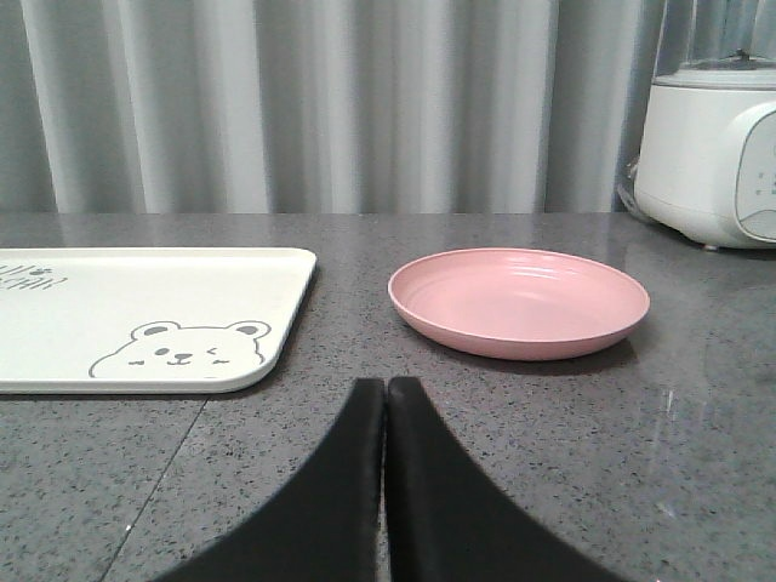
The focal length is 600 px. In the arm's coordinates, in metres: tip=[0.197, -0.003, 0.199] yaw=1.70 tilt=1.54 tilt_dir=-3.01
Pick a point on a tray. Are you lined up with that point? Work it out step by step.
Tray: pixel (98, 320)
Spot straight below the gripper: below the image
Gap right in the image ≈ -0.229 m
Gap up in the image ≈ 0.333 m
Image right, in the arm's axes = (cos(yaw), sin(yaw)) = (cos(1.70), sin(1.70)) = (-0.129, 0.992)
Image up, in the arm's axes = (-sin(yaw), cos(yaw)) = (-0.992, -0.129)
Move = gap right · image right + gap up · image up = -0.229 · (-0.129, 0.992) + 0.333 · (-0.992, -0.129) = (-0.301, -0.270) m
Goal = tip + move = (0.197, -0.003) + (-0.301, -0.270) = (-0.104, -0.273) m
Distance to move = √((-0.301)² + (-0.270)²) = 0.404 m
Lined up (within 0.02 m)? 0.404 ≥ 0.02, so no
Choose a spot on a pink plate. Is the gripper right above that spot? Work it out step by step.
Pink plate: pixel (511, 303)
Spot straight below the gripper: below the image
Gap right in the image ≈ 0.104 m
Gap up in the image ≈ 0.351 m
Image right, in the arm's axes = (cos(yaw), sin(yaw)) = (cos(1.70), sin(1.70)) = (-0.129, 0.992)
Image up, in the arm's axes = (-sin(yaw), cos(yaw)) = (-0.992, -0.129)
Move = gap right · image right + gap up · image up = 0.104 · (-0.129, 0.992) + 0.351 · (-0.992, -0.129) = (-0.362, 0.058) m
Goal = tip + move = (0.197, -0.003) + (-0.362, 0.058) = (-0.165, 0.055) m
Distance to move = √((-0.362)² + 0.058²) = 0.367 m
Lined up (within 0.02 m)? 0.367 ≥ 0.02, so no
